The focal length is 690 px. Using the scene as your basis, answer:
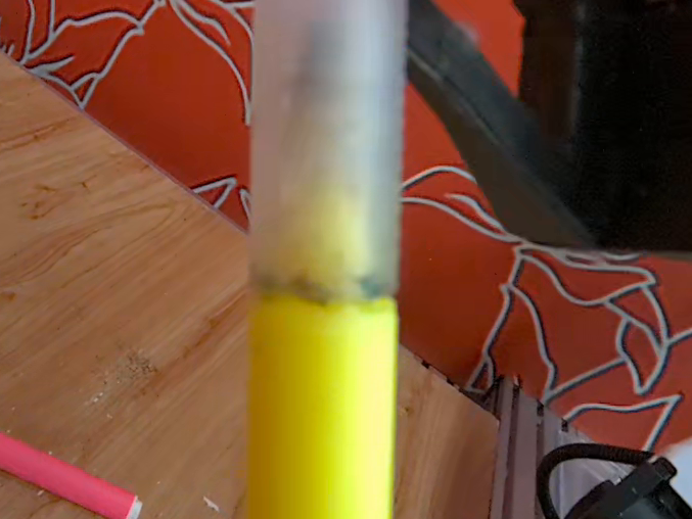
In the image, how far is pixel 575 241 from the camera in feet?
0.456

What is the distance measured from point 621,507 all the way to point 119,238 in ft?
1.344

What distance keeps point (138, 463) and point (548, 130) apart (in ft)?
1.153

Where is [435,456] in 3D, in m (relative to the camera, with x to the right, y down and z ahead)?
(0.070, 0.148, 0.579)

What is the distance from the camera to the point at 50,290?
1.574 ft

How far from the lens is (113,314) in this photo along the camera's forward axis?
500mm

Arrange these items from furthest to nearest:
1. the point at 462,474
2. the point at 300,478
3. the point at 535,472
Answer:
the point at 535,472, the point at 462,474, the point at 300,478

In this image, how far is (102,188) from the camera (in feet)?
2.019

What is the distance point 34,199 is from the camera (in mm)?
546

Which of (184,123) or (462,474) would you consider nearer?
(462,474)

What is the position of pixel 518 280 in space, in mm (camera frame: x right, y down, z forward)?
(173, 17, 722)

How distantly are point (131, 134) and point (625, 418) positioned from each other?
61.0 cm

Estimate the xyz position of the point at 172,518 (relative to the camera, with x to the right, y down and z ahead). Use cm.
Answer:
(-10.1, 13.8, 39.7)

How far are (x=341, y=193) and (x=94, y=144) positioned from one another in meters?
0.663

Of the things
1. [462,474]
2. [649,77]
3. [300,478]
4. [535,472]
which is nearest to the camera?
[300,478]

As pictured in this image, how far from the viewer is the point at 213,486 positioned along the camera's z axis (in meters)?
0.432

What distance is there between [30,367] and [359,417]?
41.2 centimetres

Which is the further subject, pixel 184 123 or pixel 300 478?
pixel 184 123

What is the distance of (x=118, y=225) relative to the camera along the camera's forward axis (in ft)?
1.915

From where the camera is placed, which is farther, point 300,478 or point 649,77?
point 649,77

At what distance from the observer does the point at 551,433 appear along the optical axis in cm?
72.5

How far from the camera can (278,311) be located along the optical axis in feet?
0.207
